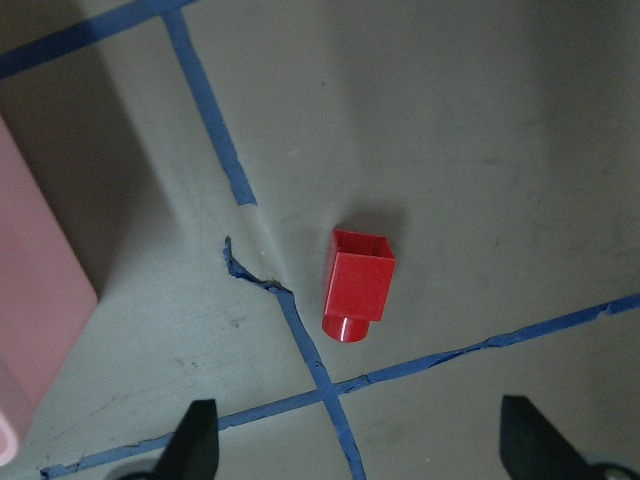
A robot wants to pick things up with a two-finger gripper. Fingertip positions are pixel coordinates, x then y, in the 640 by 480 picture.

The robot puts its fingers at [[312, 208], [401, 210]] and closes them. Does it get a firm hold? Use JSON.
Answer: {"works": false, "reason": "slips"}

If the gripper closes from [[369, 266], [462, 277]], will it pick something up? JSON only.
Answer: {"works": false, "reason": "finger_hits_object"}

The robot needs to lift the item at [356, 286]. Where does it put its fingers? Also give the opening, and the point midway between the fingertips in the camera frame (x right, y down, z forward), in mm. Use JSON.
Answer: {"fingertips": [[304, 274], [397, 287]], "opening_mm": 53, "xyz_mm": [16, 23, 261]}

